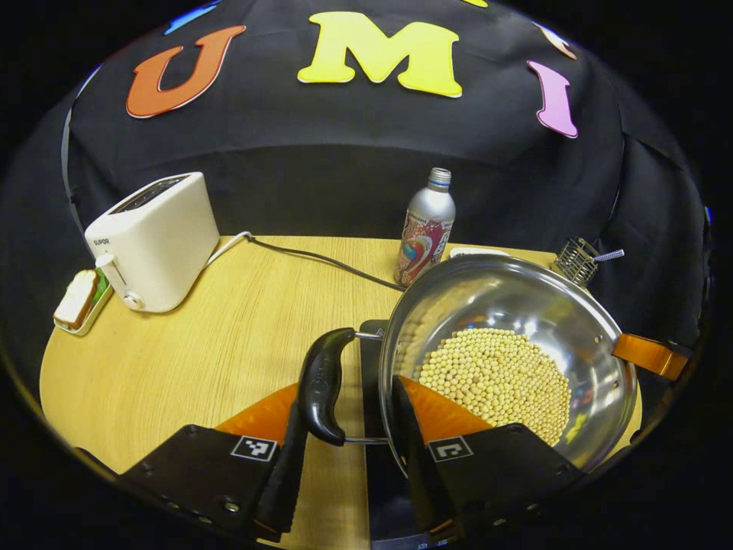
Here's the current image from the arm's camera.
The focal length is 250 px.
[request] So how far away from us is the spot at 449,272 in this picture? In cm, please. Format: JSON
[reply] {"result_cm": 21.3}
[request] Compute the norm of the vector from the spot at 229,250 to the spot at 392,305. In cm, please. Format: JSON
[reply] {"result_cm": 30.4}
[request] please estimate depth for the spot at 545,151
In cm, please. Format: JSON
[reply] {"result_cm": 41.3}
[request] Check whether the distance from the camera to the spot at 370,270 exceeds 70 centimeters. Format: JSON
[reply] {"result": false}
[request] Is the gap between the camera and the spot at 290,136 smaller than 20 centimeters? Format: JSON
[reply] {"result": false}
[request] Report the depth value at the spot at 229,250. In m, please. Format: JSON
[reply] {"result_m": 0.389}
